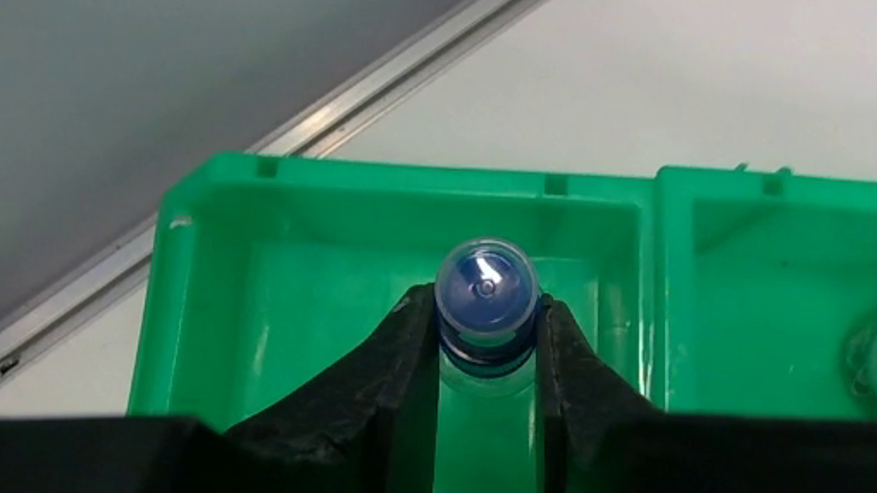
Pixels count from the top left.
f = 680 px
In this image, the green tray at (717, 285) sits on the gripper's right.
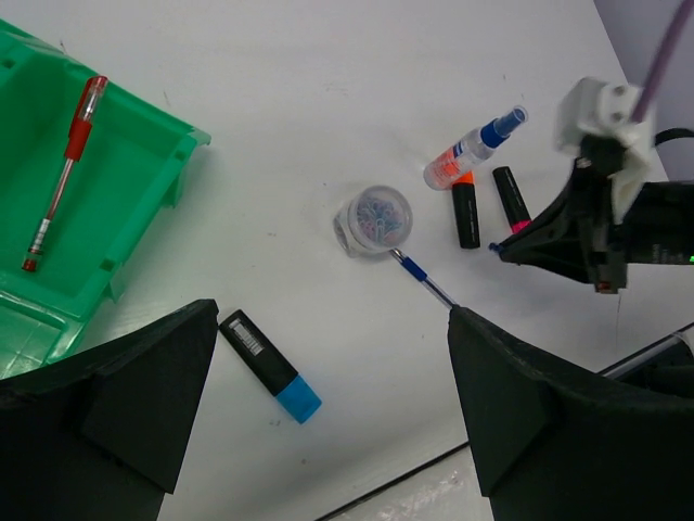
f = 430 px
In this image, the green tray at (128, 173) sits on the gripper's left.
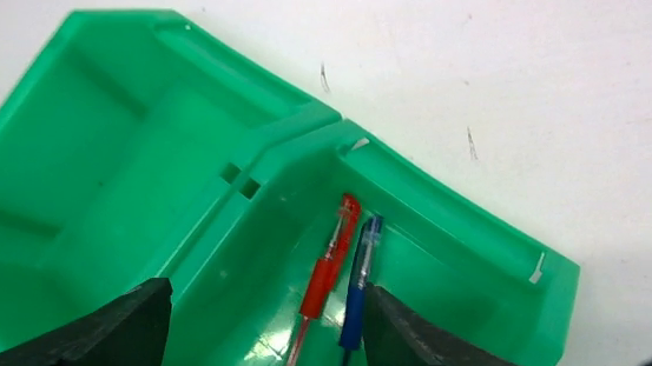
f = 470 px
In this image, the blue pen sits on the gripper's right.
